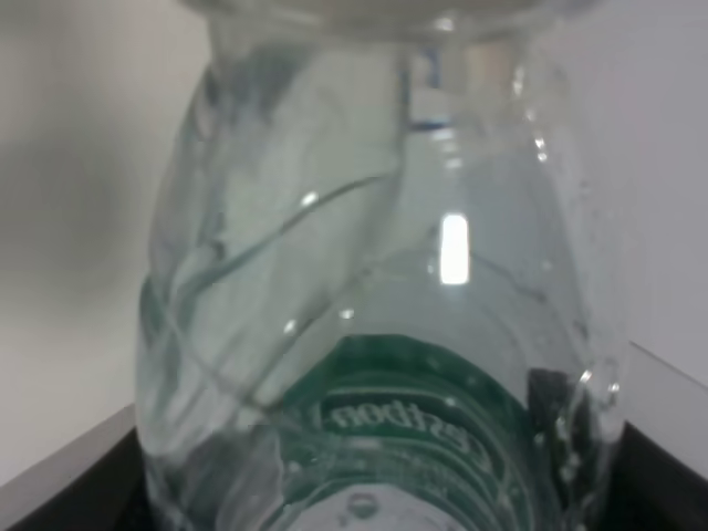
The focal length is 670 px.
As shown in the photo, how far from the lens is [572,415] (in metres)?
0.099

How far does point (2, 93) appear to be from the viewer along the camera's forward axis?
0.255 meters

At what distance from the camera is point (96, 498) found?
0.268ft

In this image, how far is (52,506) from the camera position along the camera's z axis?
0.081 m

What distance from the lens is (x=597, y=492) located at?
88 millimetres

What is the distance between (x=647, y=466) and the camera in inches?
3.36

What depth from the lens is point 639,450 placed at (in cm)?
8.9

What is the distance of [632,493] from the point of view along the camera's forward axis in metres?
0.080

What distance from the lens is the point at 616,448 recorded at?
9.0 cm

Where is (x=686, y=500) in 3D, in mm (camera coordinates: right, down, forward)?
(38, 27, 78)
